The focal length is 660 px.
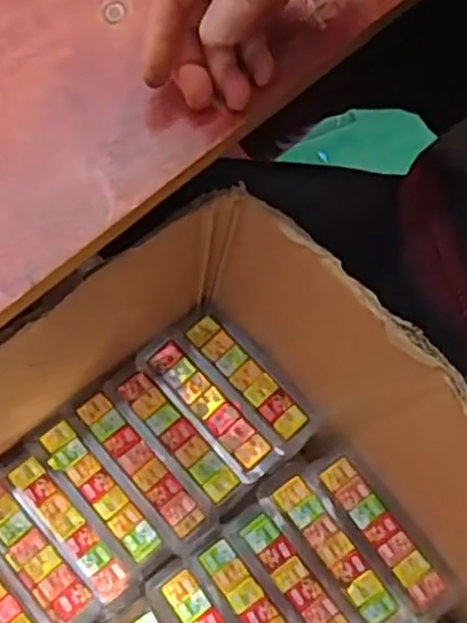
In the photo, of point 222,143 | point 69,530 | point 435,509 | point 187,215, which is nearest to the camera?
point 222,143

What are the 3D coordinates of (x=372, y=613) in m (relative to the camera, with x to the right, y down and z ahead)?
(0.101, 0.225, 0.497)

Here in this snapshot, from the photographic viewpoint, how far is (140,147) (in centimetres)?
31.8

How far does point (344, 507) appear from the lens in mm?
518

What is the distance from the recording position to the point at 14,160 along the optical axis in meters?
0.309

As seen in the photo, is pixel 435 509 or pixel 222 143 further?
pixel 435 509

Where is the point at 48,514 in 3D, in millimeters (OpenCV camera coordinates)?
(-145, 159, 491)

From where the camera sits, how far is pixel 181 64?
1.026 feet

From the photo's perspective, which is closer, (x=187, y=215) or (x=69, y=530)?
(x=187, y=215)

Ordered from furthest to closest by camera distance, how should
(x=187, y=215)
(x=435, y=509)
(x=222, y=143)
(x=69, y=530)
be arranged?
(x=435, y=509) > (x=69, y=530) > (x=187, y=215) > (x=222, y=143)

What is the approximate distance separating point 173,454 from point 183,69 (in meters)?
0.305

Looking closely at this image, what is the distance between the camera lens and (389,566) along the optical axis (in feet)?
1.666

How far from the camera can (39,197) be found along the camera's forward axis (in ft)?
1.001

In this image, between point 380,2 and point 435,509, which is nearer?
point 380,2

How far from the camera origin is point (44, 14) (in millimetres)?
334

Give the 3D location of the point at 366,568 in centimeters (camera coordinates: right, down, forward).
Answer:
(9.8, 19.5, 50.6)

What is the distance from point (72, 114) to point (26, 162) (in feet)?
0.112

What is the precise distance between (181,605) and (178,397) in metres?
0.160

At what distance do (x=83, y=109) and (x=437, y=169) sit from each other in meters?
0.280

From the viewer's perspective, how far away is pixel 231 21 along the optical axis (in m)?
0.284

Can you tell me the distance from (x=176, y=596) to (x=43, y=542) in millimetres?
110

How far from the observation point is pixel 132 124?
32.1 centimetres

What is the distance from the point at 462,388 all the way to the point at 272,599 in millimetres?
238
